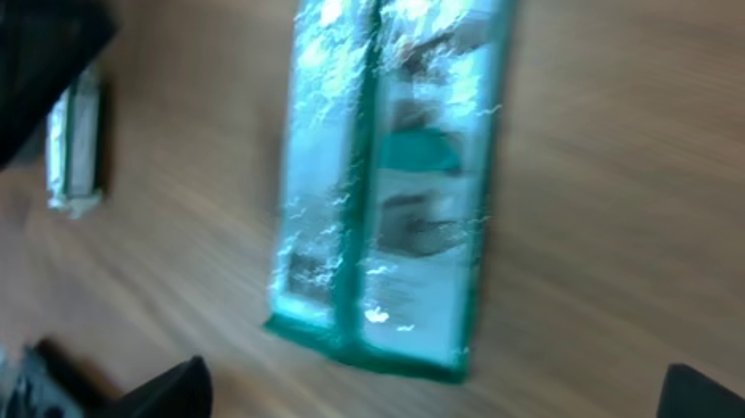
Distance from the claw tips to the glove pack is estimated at 20.4 cm.
